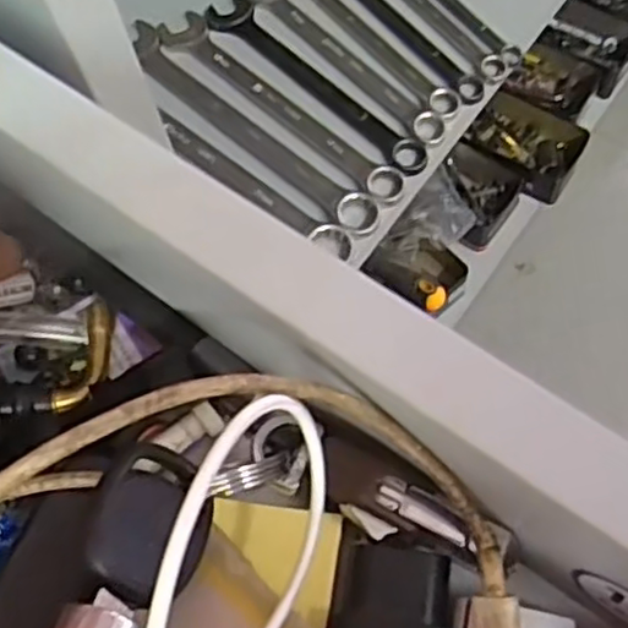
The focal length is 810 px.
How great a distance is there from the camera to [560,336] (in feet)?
3.225

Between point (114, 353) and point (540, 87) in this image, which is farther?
point (540, 87)

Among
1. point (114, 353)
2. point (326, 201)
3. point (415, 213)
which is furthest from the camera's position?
point (415, 213)

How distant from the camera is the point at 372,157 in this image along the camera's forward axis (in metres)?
0.513

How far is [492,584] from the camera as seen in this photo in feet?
0.564

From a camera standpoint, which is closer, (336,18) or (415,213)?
(336,18)

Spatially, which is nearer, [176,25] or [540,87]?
[176,25]

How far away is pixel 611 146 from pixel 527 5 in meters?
0.586

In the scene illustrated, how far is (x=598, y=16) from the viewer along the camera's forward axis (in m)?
1.090

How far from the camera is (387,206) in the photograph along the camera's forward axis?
0.507 meters

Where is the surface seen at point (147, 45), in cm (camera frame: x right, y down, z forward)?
(-11.6, -18.8, 58.3)

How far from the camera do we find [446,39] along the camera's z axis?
56.2cm

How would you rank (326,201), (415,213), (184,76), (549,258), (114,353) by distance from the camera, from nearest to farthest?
(114,353)
(326,201)
(184,76)
(415,213)
(549,258)

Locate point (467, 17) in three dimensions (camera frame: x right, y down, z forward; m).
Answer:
(0.108, -0.209, 0.569)

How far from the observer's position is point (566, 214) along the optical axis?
101.7 cm

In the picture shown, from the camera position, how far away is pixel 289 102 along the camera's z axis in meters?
0.543

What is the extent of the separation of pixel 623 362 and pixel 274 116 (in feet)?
1.976

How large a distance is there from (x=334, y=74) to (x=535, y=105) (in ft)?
1.702

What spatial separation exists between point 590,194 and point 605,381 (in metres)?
0.250

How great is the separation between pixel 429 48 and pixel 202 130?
166mm

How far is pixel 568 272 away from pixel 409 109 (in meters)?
0.539

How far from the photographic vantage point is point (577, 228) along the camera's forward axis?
3.322 feet

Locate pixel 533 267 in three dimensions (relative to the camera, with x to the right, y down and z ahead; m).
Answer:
(0.279, -0.059, 1.015)
